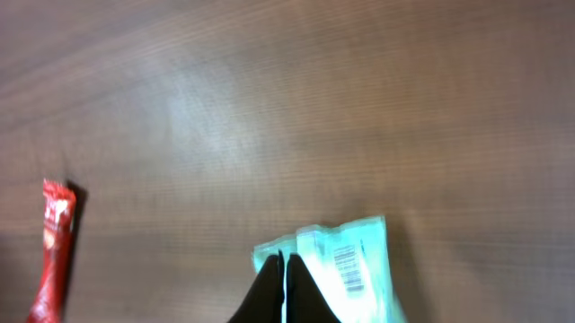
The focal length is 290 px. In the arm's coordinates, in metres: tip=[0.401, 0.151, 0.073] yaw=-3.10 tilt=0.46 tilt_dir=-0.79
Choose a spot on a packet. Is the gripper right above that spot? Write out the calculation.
Packet: pixel (342, 251)
Where the gripper would land: (331, 206)
Gap right in the image ≈ 0.010 m
Gap up in the image ≈ -0.019 m
Image right, in the arm's axes = (cos(yaw), sin(yaw)) = (cos(-3.10), sin(-3.10)) = (-0.999, -0.042)
Image up, in the arm's axes = (-sin(yaw), cos(yaw)) = (0.042, -0.999)
Move = gap right × image right + gap up × image up = 0.010 × (-0.999, -0.042) + (-0.019) × (0.042, -0.999) = (-0.011, 0.019) m
Target = tip + move = (0.401, 0.151) + (-0.011, 0.019) = (0.390, 0.170) m
Length of the move = √((-0.011)² + 0.019²) = 0.022 m
Lined up (within 0.02 m)? 0.022 ≥ 0.02, so no
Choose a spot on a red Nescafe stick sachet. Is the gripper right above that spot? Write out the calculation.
Red Nescafe stick sachet: pixel (60, 198)
Where the gripper would land: (331, 206)
Gap right in the image ≈ -0.228 m
Gap up in the image ≈ -0.012 m (measured parallel to the ground, though from here the point appears above the landing spot)
Image right, in the arm's axes = (cos(yaw), sin(yaw)) = (cos(-3.10), sin(-3.10)) = (-0.999, -0.042)
Image up, in the arm's axes = (-sin(yaw), cos(yaw)) = (0.042, -0.999)
Move = gap right × image right + gap up × image up = -0.228 × (-0.999, -0.042) + (-0.012) × (0.042, -0.999) = (0.227, 0.022) m
Target = tip + move = (0.401, 0.151) + (0.227, 0.022) = (0.628, 0.173) m
Length of the move = √(0.227² + 0.022²) = 0.228 m
Lined up (within 0.02 m)? 0.228 ≥ 0.02, so no
